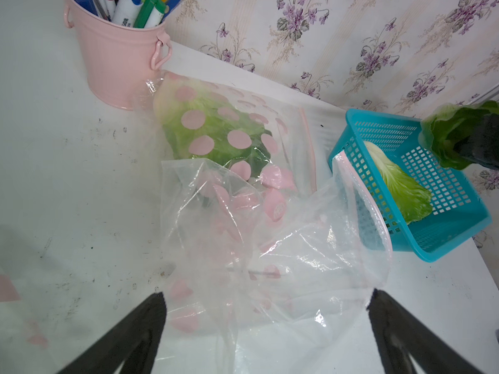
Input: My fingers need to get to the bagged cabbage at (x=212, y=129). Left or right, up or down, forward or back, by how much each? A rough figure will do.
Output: Left 59mm / up 36mm / forward 161mm
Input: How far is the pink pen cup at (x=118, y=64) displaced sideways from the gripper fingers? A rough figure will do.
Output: Left 176mm
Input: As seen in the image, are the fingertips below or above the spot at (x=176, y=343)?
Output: Above
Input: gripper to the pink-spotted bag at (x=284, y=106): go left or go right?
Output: Right
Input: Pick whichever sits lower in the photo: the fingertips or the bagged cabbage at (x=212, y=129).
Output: The fingertips
